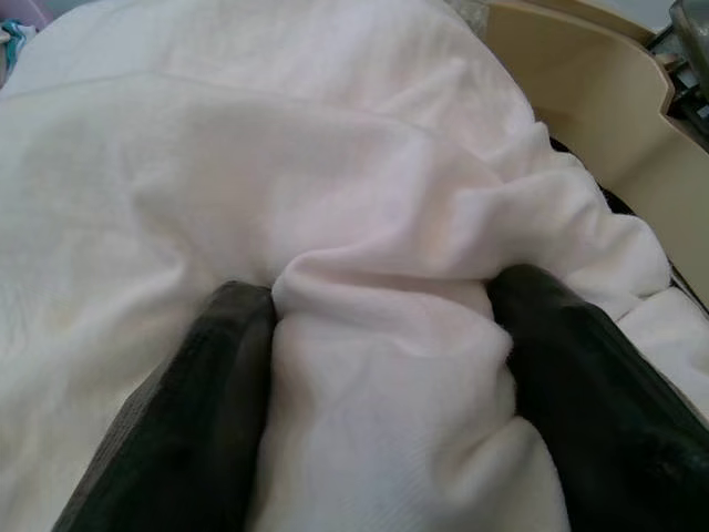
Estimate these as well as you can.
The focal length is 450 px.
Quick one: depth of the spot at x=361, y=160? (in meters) 0.095 m
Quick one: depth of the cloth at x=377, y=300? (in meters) 0.080 m
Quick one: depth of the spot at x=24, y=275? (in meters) 0.083 m
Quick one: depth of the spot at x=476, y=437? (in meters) 0.065 m
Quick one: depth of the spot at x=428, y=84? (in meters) 0.116 m
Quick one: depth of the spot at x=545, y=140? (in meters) 0.122 m
